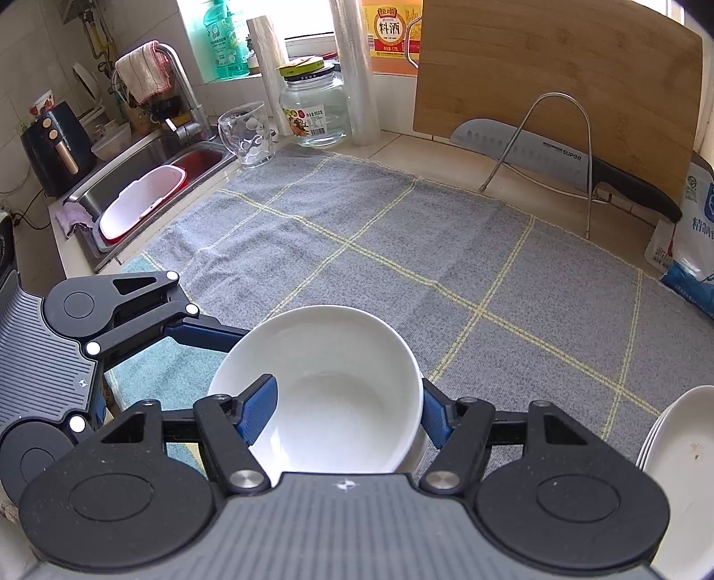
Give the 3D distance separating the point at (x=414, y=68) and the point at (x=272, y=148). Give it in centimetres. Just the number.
26.5
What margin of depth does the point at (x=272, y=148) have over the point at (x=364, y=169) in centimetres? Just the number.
7.9
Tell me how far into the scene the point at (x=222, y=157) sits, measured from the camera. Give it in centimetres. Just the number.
57.8
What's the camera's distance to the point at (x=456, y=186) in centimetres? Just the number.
38.4
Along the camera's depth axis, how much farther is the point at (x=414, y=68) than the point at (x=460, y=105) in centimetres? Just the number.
6.5
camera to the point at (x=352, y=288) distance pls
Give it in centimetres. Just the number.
31.0
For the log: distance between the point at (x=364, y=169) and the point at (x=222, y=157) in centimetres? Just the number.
32.6
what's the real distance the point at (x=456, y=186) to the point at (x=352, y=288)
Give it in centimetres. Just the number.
20.4
